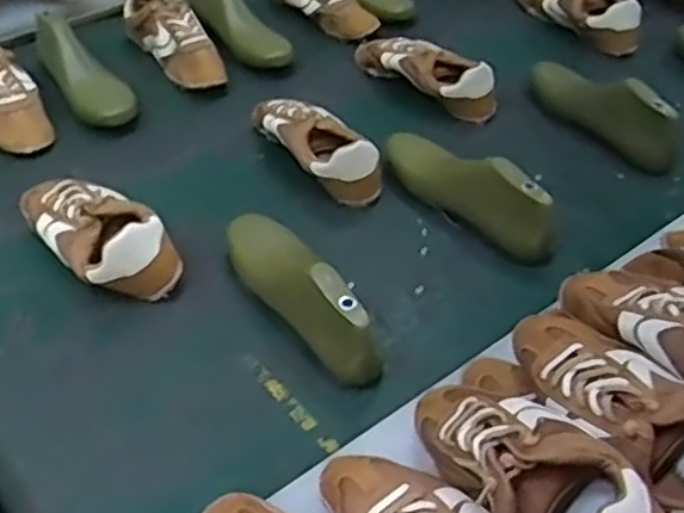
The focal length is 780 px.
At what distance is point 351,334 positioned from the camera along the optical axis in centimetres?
69.6

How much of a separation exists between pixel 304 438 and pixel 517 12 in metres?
0.970

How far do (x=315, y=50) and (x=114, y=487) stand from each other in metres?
0.765

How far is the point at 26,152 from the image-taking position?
988mm

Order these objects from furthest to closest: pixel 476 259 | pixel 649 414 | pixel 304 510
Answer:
1. pixel 476 259
2. pixel 304 510
3. pixel 649 414

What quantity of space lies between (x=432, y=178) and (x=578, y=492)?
0.455 meters

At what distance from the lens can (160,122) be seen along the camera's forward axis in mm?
1032

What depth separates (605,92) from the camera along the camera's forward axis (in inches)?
38.05

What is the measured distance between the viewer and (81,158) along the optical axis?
3.223 ft

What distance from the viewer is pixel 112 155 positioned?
981 millimetres

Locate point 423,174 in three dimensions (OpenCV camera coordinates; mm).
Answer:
(94, -94, 898)

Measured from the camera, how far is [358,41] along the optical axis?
47.49 inches

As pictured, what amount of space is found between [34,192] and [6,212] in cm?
5.0

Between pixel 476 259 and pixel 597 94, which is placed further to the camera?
pixel 597 94

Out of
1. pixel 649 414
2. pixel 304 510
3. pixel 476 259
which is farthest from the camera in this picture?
pixel 476 259

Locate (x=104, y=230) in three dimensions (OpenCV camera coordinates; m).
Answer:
(-0.241, -0.026, 0.807)

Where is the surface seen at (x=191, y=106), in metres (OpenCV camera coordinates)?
(-0.203, -0.203, 1.072)

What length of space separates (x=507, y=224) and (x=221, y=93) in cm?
47.6

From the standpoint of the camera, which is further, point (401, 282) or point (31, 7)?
point (31, 7)

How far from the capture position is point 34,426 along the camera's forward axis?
2.314 feet

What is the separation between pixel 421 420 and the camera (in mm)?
591

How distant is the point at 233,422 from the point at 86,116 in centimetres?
50.4

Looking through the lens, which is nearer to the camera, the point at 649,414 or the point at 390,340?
the point at 649,414
